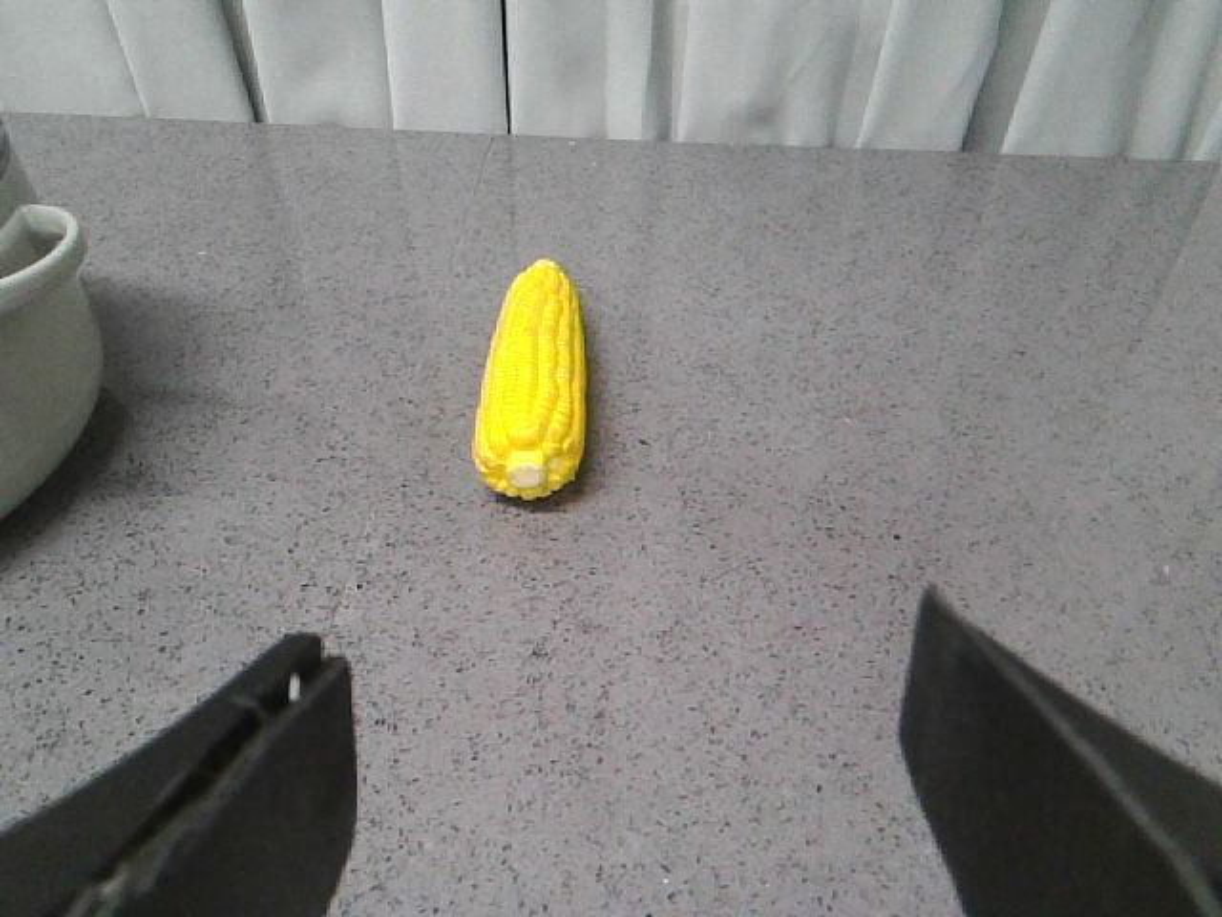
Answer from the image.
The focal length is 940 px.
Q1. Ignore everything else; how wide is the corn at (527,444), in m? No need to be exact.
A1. 0.05 meters.

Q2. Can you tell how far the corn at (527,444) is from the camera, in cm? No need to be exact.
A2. 40 centimeters.

